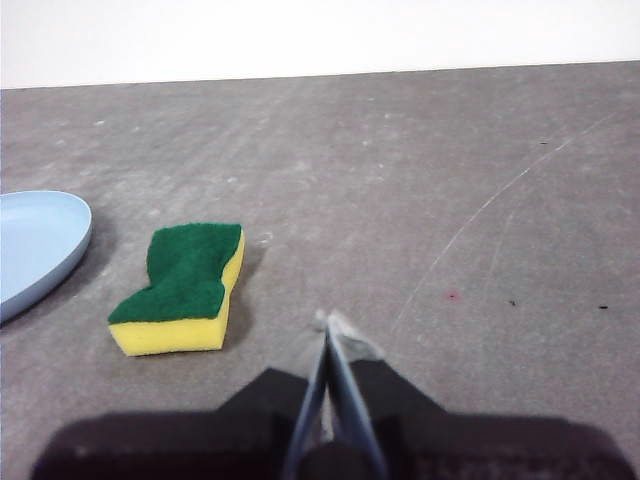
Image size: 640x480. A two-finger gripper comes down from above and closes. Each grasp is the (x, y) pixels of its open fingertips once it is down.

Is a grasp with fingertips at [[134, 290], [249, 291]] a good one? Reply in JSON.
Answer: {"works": true}

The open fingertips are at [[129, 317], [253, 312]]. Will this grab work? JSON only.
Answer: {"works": true}

